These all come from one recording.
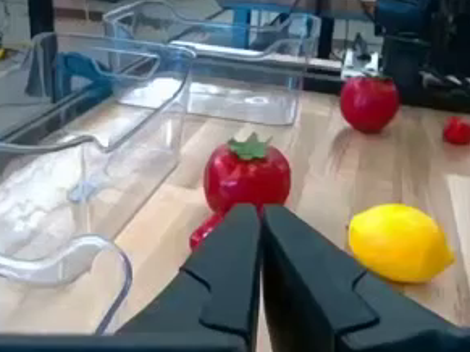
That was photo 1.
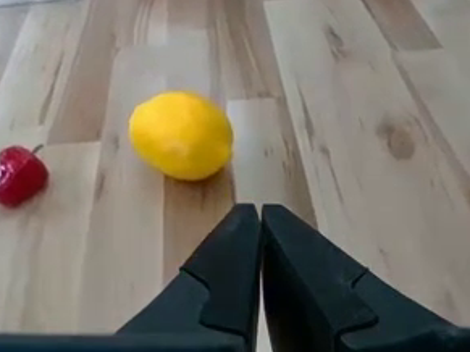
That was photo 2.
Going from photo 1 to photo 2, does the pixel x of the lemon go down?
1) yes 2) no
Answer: 1) yes
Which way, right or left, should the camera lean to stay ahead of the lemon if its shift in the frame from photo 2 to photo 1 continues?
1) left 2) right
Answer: 2) right
